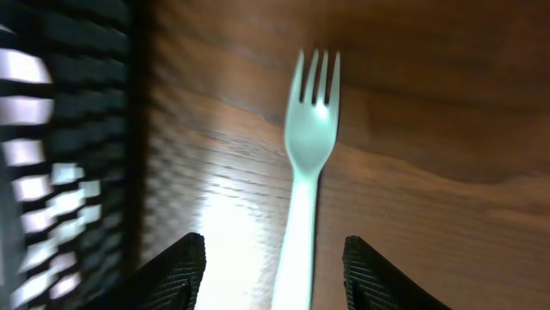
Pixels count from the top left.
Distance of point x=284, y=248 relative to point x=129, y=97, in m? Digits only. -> 0.115
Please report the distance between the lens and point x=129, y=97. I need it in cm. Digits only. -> 13.4
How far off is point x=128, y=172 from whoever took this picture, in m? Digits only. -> 0.145
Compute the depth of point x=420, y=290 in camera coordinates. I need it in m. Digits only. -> 0.060
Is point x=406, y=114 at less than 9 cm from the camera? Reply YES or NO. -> NO.
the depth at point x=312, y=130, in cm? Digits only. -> 14.2
